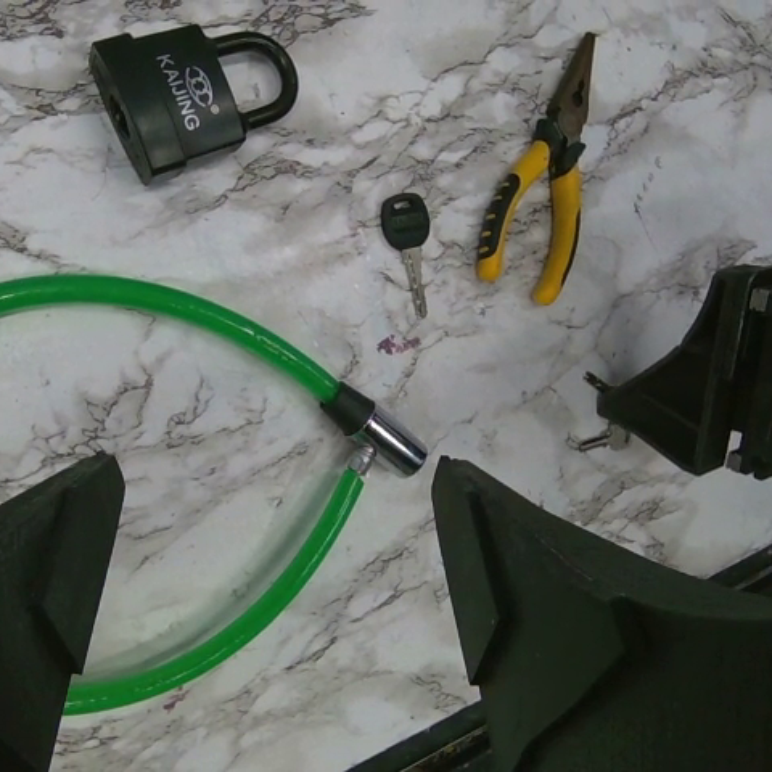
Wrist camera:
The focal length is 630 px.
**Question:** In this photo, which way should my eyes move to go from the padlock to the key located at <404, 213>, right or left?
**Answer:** right

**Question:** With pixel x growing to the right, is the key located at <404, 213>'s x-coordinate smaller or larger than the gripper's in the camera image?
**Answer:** larger

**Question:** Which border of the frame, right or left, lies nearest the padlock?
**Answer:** left

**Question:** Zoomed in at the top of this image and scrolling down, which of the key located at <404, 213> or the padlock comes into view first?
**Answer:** the padlock

